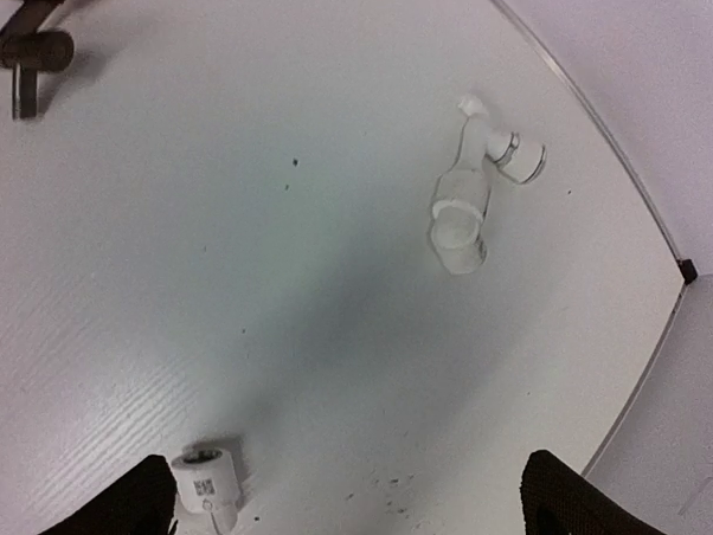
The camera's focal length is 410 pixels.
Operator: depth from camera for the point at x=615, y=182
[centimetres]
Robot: 37.6 cm
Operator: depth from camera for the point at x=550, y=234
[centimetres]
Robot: 33.5 cm
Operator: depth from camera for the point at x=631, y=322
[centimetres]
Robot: 35.5 cm
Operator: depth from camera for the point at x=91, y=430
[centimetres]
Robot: 21.2 cm
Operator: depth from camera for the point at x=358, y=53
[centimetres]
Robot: 30.8 cm
